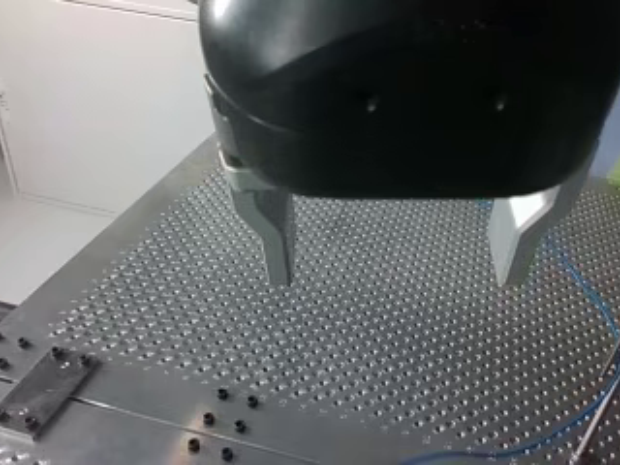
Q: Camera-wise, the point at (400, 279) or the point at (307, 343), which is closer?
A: The point at (307, 343).
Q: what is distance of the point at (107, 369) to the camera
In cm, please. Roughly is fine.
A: Approx. 59cm.
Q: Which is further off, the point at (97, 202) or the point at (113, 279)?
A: The point at (97, 202).
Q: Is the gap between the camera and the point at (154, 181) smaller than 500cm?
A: Yep.
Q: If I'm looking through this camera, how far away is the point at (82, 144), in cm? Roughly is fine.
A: Approx. 196cm.
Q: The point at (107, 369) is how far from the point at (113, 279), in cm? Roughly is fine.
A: Approx. 14cm.
